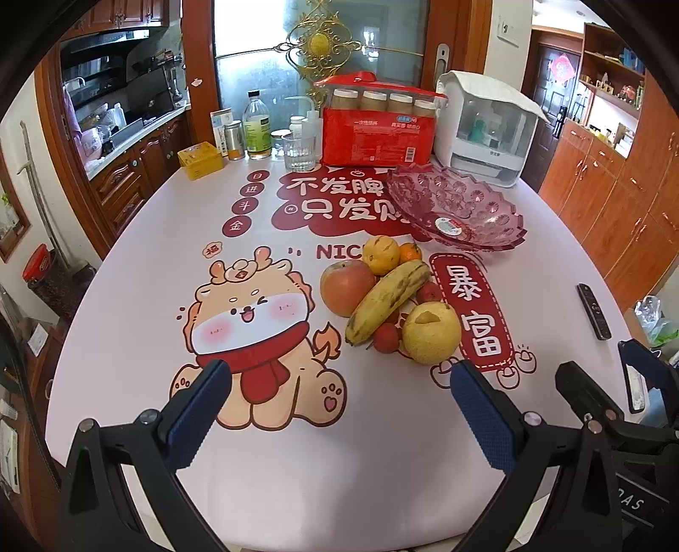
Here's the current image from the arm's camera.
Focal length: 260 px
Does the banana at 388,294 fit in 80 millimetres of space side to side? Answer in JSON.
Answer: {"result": true}
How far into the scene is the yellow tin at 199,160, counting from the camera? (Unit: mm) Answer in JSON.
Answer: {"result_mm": 556}
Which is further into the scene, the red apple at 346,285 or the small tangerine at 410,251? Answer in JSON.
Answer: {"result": "small tangerine"}
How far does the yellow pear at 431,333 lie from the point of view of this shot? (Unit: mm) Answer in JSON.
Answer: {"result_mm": 257}
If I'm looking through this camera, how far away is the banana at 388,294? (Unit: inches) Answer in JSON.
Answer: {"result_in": 11.0}
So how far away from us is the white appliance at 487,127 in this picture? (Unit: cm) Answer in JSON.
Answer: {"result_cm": 49.7}
